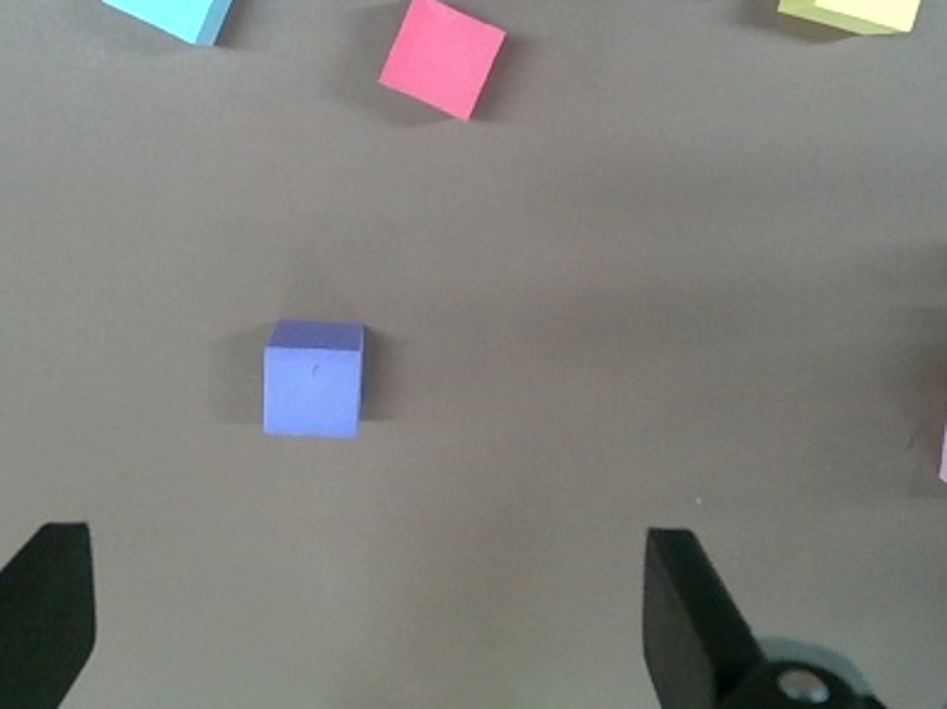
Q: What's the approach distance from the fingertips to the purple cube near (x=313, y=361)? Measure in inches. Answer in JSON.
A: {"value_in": 16.9}
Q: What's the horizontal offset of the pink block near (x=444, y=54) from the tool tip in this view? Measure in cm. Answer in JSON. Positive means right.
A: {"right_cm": 2.0}
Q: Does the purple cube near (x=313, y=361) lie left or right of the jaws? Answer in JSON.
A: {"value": "left"}
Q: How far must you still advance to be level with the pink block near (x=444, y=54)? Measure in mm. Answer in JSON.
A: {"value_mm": 412}
